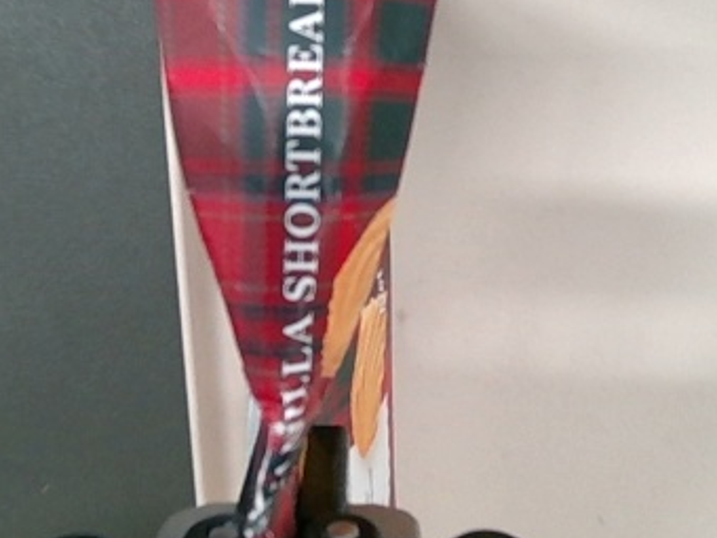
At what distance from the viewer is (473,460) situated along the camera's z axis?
0.921 feet

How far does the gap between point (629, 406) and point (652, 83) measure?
0.108m

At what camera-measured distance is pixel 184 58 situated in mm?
102

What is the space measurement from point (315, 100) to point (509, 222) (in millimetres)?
172

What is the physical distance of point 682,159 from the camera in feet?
0.861

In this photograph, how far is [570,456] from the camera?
28.2cm

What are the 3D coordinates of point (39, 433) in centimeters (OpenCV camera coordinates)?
(-10.5, 5.4, 27.2)

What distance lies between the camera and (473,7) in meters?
0.249

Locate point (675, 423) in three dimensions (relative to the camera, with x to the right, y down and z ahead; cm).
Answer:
(10.8, 5.2, 28.2)

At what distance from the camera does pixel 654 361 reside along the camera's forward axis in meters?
0.277

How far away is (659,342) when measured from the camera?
275mm

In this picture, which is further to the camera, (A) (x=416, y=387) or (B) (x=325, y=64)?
(A) (x=416, y=387)

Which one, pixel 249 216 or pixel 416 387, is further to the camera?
pixel 416 387

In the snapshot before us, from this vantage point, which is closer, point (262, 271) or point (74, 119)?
point (262, 271)

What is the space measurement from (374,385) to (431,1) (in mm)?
110

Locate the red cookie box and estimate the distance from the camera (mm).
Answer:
(298, 119), 102 mm

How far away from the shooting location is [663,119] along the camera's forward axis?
0.851 feet

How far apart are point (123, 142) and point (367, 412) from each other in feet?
0.413
